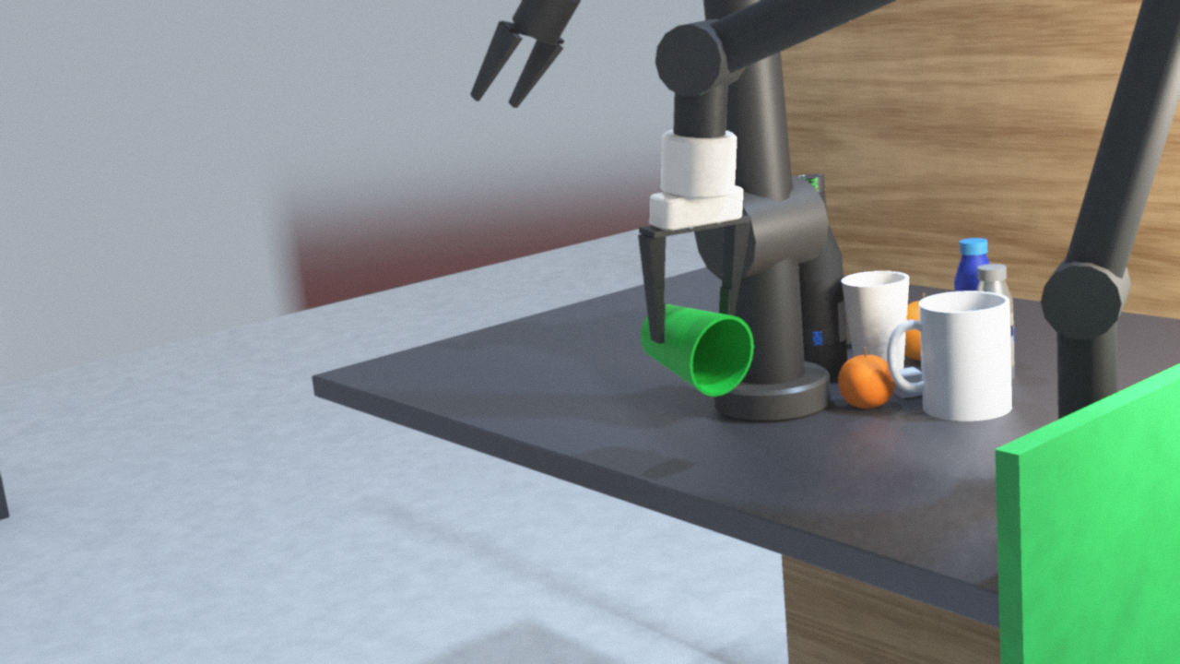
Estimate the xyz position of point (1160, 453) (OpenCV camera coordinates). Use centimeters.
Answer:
(45.4, 9.7, 112.3)

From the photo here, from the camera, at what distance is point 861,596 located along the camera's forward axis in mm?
2390

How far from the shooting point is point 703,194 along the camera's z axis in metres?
1.29

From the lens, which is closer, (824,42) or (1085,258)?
(1085,258)

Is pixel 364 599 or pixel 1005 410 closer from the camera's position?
pixel 1005 410

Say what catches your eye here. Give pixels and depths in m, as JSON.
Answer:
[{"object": "mug", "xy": [961, 355], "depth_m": 1.420}]

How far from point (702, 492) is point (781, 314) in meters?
0.26

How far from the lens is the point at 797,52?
222.5cm

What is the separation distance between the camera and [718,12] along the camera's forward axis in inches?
56.14

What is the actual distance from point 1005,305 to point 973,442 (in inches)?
5.87

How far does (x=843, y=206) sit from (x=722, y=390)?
952mm

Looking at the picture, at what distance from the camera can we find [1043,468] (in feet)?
3.34

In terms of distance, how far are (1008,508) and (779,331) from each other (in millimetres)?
503

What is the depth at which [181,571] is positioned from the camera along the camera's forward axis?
11.294ft

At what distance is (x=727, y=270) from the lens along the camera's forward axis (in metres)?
1.37

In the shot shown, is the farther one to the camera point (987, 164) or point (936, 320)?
point (987, 164)

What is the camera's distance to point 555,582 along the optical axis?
3169mm

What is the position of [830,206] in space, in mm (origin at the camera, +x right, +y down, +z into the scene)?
(383, -201, 2246)
